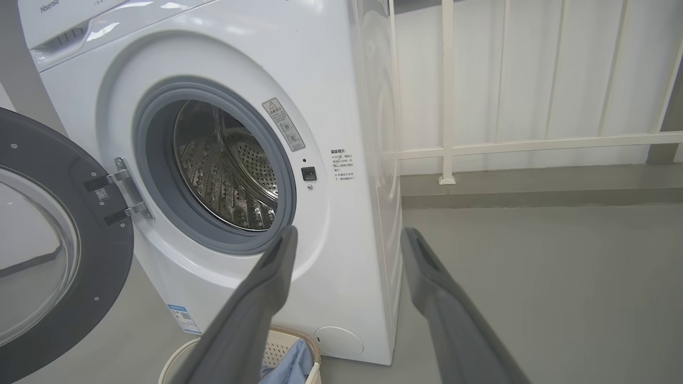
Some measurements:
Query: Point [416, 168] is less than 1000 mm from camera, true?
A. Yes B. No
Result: B
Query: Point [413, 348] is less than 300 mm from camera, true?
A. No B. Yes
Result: A
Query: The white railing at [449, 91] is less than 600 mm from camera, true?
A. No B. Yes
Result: A
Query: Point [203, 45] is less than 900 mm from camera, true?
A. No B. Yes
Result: B
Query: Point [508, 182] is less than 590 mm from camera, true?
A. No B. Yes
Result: A
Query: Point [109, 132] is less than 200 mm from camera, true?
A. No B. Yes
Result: A
